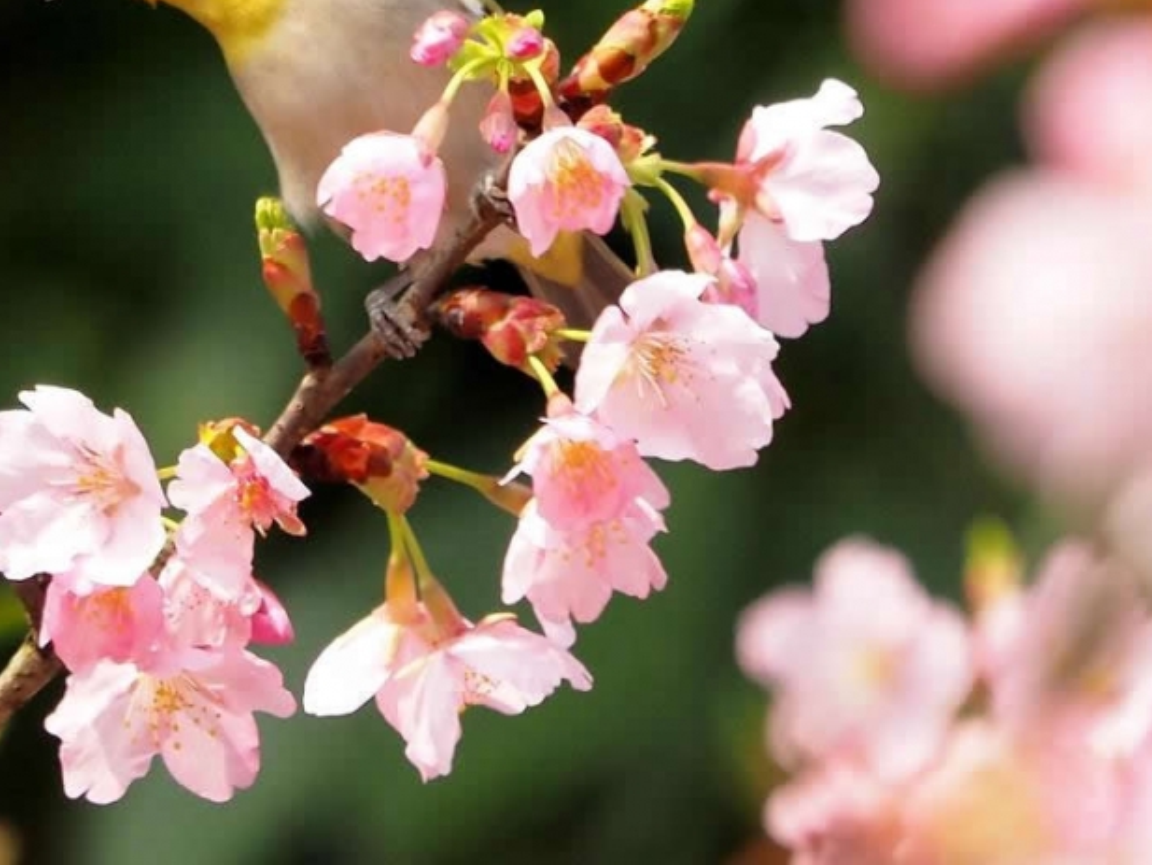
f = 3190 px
the pink blossom at (x=437, y=673) observed depth (mm): 338
real length of the pink blossom at (x=437, y=673) (mm): 29
range to the bird at (x=340, y=60) (mm): 409
